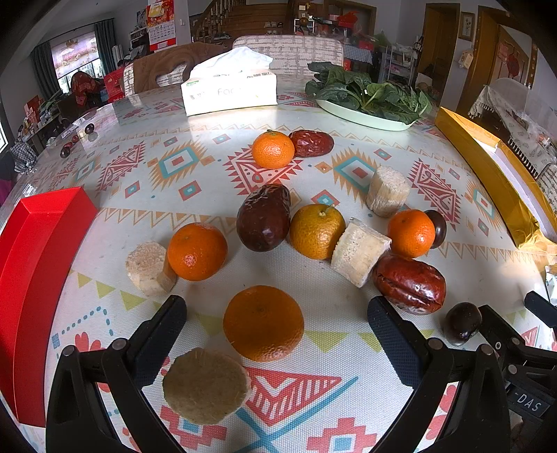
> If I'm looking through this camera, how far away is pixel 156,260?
4.4 in
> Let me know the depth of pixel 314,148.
7.3 in
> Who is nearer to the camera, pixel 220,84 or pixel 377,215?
pixel 377,215
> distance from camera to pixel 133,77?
22.2 in
